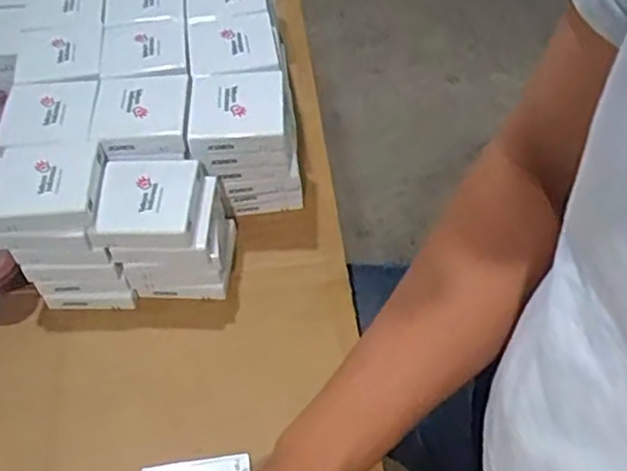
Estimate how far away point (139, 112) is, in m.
0.604
